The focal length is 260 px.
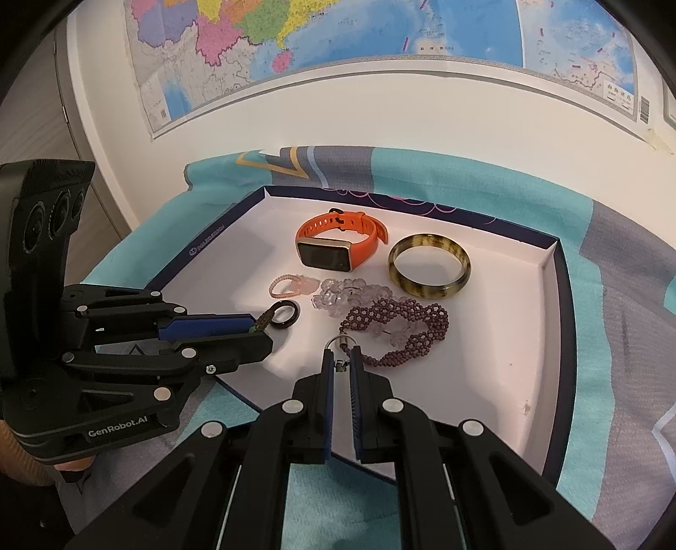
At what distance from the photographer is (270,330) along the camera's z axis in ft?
0.55

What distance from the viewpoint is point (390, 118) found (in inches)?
9.22

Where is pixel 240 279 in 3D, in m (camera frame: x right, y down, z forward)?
(-0.084, -0.011, 0.208)

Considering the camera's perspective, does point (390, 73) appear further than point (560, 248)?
Yes

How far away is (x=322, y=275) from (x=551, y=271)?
0.586 feet

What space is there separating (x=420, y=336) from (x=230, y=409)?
12.1 cm

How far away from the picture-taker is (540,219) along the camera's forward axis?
19.7 cm

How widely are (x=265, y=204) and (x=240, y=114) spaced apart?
7.87 inches

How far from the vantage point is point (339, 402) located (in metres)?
0.13

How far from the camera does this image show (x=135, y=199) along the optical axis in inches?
33.03

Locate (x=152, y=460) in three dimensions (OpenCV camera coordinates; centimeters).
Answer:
(-12.3, 11.1, 11.0)

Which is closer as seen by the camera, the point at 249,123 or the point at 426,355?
the point at 426,355

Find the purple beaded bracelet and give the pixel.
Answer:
(397, 328)

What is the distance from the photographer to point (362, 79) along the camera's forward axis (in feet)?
0.69

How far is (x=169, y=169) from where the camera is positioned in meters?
0.53

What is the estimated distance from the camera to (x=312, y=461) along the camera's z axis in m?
0.07

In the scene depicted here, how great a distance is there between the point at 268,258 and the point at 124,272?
0.802ft

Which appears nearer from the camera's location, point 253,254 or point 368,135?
point 253,254

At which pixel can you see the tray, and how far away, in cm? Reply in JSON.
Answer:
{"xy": [545, 339], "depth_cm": 12.6}
